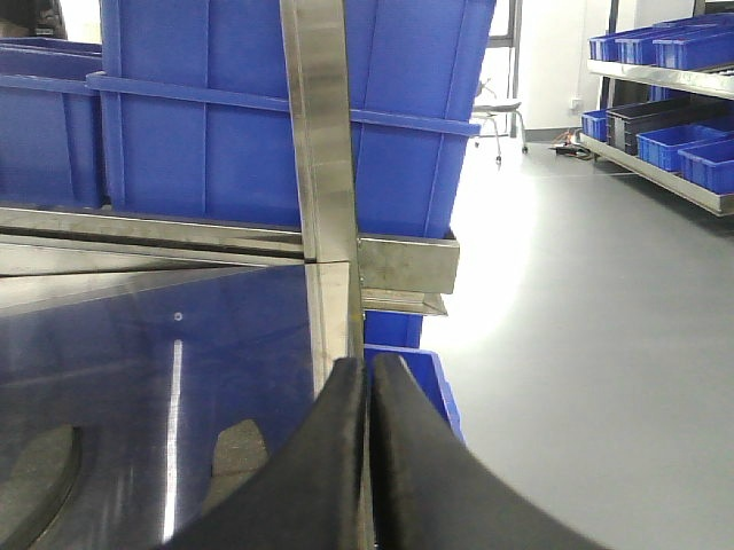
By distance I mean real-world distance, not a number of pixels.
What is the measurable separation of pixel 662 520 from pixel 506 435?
1.598 feet

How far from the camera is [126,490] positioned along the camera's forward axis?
1.124 feet

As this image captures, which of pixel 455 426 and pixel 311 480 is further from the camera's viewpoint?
pixel 455 426

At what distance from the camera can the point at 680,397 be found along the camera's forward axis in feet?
6.569

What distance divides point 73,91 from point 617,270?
2823 millimetres

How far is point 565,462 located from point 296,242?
1406 mm

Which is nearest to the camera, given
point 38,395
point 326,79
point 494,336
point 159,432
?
point 159,432

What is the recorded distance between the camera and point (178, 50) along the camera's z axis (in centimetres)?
67.6

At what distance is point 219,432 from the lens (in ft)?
1.269

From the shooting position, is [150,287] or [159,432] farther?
[150,287]

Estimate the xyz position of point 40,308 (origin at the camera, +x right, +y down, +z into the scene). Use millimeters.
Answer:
(-328, 55, 583)

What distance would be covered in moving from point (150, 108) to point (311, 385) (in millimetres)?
439

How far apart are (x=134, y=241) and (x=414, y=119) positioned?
0.377 m

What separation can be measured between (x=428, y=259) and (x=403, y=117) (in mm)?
184

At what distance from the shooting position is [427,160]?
29.26 inches

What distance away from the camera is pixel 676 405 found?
1964 millimetres

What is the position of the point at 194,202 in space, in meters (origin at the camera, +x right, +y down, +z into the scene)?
(-0.223, -0.068, 0.746)

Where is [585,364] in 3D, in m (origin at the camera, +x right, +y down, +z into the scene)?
(0.848, 0.427, 2.208)

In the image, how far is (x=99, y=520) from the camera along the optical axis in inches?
12.74

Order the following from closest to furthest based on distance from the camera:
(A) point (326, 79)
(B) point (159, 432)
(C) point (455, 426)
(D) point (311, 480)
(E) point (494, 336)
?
(D) point (311, 480) < (B) point (159, 432) < (A) point (326, 79) < (C) point (455, 426) < (E) point (494, 336)

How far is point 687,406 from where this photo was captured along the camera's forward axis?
1.955 m

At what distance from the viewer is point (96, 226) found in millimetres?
698

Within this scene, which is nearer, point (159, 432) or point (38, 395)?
point (159, 432)
